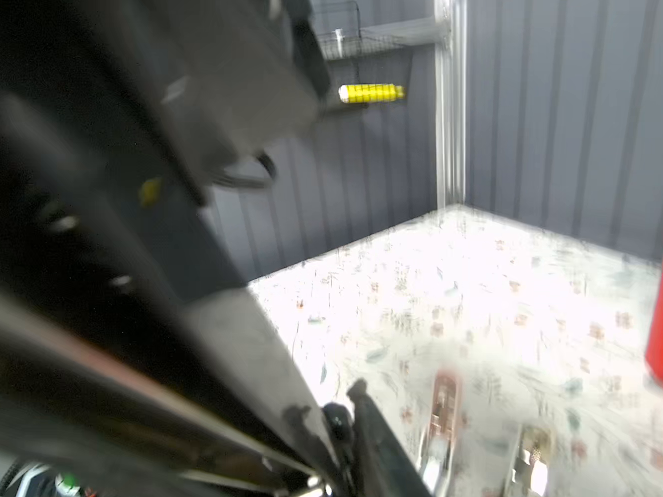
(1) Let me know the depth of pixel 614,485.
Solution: about 0.305 meters
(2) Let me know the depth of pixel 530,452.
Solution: about 0.276 meters
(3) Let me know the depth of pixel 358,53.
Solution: about 0.632 meters
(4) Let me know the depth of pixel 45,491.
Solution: about 0.319 meters
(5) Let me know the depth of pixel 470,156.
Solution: about 0.815 meters
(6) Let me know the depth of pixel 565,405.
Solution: about 0.368 meters
